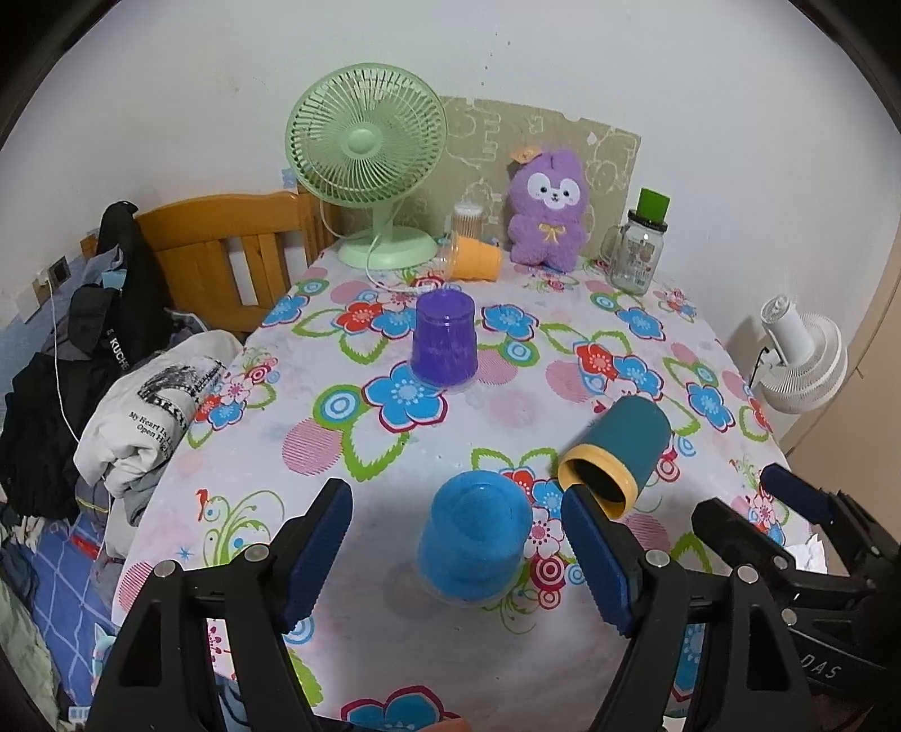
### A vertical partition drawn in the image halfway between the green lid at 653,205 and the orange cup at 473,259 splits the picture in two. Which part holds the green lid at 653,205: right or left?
right

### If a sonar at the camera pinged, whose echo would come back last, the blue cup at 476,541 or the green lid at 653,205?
the green lid

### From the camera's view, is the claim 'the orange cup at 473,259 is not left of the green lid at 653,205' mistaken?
yes

